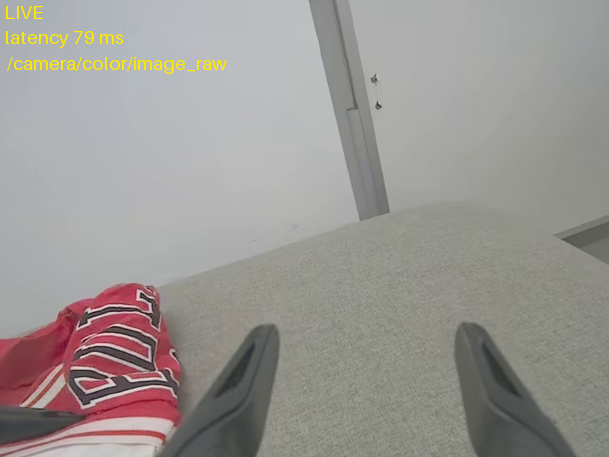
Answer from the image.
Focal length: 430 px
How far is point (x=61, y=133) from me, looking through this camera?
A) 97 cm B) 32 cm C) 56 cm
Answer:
C)
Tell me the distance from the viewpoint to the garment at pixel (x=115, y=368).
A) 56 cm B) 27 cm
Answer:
B)
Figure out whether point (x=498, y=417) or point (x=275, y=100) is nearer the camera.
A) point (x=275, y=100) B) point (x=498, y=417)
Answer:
B)
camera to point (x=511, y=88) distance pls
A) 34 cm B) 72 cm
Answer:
B)
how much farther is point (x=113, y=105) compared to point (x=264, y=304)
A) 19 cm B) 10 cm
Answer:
A)
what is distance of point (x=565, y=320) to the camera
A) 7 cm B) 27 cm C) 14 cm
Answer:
B)
